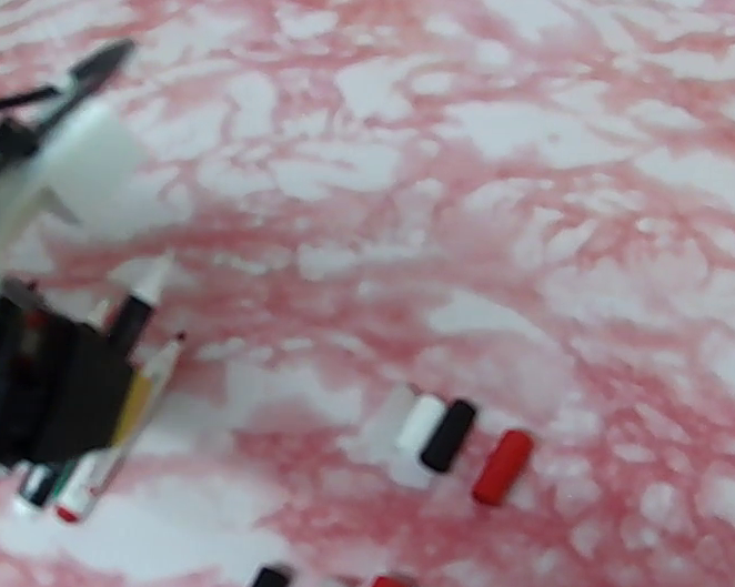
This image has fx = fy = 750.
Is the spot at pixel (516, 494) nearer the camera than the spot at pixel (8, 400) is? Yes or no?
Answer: no
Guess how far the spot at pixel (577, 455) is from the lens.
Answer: roughly 36.0 cm
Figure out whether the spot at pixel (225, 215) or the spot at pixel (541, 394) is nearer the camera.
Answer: the spot at pixel (541, 394)
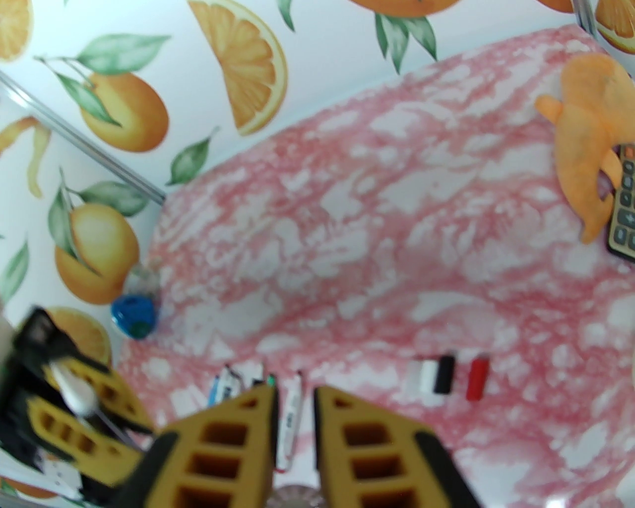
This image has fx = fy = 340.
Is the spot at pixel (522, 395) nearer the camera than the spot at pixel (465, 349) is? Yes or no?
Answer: yes
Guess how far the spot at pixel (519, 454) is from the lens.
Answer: roughly 18.1 cm
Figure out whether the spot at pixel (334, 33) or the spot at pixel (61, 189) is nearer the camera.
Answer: the spot at pixel (334, 33)
